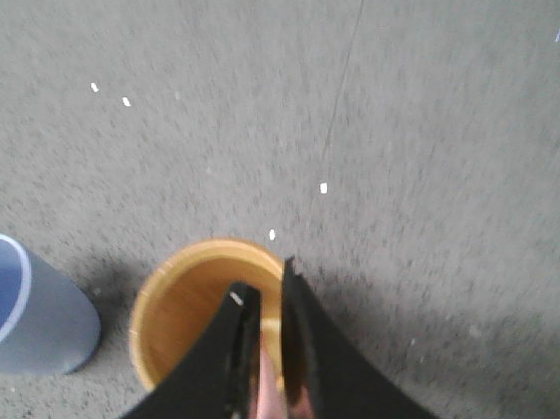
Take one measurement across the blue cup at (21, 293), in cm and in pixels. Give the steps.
Physical size ≈ 8.2 cm
Edge pixels: (21, 244), (21, 373)
Size in pixels = 373 − 244 = 129 px
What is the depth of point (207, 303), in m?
0.276
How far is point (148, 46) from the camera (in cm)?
52.4
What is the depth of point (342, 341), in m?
0.086
